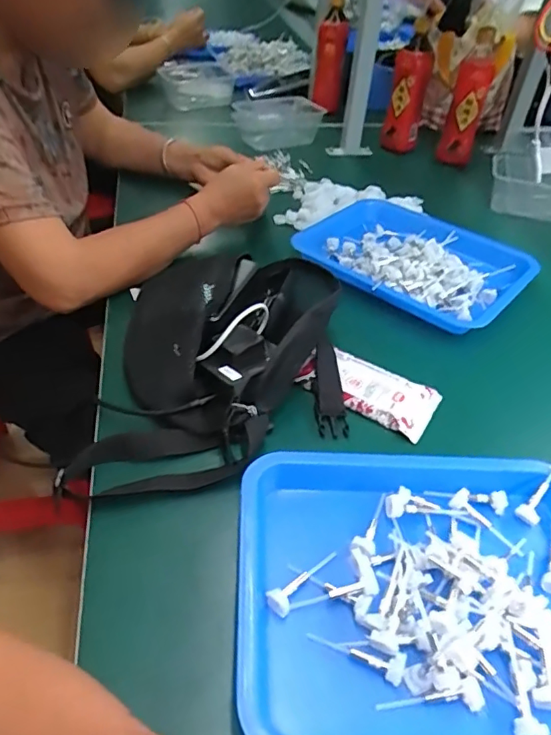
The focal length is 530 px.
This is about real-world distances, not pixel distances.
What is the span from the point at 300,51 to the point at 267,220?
37.34 inches

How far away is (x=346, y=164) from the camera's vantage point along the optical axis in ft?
3.67

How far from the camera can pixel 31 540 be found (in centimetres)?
121.1

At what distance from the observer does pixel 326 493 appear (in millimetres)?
456

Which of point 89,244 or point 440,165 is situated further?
point 440,165

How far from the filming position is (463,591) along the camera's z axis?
37.9 cm

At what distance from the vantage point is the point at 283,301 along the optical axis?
0.60 meters

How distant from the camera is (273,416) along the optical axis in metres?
0.50

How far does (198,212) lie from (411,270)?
287 mm

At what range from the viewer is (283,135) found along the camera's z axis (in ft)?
3.76

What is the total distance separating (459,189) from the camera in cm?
103.2

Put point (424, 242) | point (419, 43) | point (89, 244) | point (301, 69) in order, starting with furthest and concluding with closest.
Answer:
point (301, 69)
point (419, 43)
point (424, 242)
point (89, 244)

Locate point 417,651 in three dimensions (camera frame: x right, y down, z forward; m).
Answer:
(0.096, 0.193, 0.358)

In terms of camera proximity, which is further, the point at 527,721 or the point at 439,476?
the point at 439,476

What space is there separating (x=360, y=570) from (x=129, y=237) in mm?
463

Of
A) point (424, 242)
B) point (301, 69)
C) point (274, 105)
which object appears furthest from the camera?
point (301, 69)

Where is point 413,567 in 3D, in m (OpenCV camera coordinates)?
(0.102, 0.148, 0.392)

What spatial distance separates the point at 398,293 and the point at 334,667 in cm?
44.4

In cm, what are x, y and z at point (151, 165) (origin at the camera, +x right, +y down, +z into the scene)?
(-21.3, -34.7, 92.1)

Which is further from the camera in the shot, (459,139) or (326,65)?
(326,65)

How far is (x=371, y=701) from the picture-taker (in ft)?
1.10

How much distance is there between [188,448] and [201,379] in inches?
2.92

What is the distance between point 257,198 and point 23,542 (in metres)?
0.98
